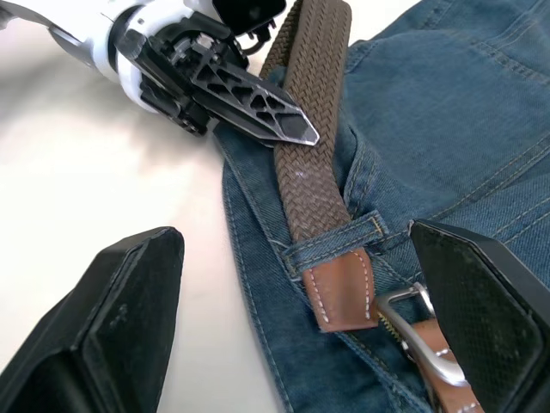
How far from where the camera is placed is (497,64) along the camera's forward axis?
0.753ft

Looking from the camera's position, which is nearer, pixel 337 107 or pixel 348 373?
pixel 348 373

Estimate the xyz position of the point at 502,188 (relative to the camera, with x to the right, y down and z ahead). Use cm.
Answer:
(12.1, -0.7, 17.4)

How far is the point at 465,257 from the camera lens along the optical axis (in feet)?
0.24

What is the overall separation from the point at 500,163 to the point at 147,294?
196 millimetres

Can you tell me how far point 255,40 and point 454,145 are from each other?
0.16 metres

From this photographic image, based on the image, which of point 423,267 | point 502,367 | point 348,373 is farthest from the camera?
point 348,373

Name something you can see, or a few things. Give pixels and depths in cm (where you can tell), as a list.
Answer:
- buckle [421, 331]
- belt [313, 179]: 16.7 cm

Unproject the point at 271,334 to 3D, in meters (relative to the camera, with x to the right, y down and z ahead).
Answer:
(-0.001, 0.054, 0.136)

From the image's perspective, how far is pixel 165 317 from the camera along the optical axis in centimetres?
8.0

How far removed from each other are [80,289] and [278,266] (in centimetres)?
10.0

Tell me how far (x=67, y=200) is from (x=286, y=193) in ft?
0.42

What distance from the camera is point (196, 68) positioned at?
170 mm

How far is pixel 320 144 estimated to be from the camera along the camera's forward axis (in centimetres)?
17.6

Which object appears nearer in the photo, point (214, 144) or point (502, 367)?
point (502, 367)

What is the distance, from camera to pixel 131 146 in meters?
0.21

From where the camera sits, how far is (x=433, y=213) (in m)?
0.17

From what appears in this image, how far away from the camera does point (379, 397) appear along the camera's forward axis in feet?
0.38
